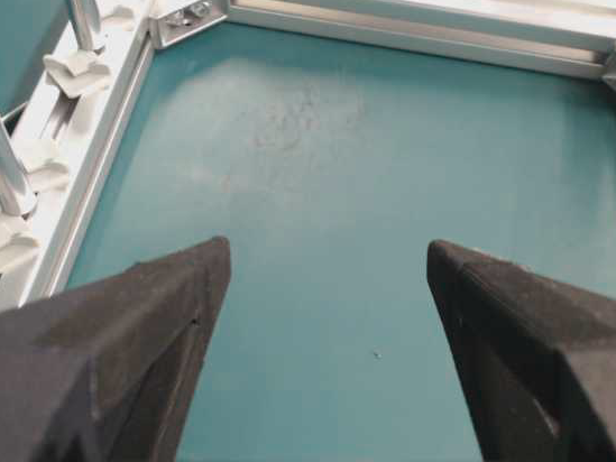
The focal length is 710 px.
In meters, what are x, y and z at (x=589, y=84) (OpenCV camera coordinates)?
(0.137, -0.071, 0.345)

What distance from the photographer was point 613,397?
0.087 meters

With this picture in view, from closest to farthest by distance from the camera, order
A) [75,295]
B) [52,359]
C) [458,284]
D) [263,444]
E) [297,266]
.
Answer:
[52,359]
[75,295]
[458,284]
[263,444]
[297,266]

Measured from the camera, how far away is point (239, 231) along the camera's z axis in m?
0.286

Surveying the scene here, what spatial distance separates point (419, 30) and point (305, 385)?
0.592ft

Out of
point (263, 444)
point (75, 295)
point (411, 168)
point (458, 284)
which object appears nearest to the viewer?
point (75, 295)

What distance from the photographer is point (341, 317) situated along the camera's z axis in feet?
0.884

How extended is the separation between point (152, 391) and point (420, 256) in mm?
171

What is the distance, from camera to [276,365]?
0.258 metres

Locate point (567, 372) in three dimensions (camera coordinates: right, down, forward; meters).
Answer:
(0.032, 0.018, 0.089)

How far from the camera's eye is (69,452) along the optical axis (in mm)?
89

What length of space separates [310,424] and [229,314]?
5.1 centimetres

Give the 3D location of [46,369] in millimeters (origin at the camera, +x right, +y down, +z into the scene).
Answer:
(-33, 18, 91)

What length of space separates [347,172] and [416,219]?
3.6cm

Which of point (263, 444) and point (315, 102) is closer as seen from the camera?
point (263, 444)

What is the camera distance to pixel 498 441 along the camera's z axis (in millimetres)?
123

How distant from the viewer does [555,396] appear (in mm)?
92

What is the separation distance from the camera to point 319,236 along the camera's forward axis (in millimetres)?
288

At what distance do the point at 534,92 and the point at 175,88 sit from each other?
169 millimetres

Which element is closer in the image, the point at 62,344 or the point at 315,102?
the point at 62,344

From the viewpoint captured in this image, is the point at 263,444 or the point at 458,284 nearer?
the point at 458,284

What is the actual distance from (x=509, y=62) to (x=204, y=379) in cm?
21.0

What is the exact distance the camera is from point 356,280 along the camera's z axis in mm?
278
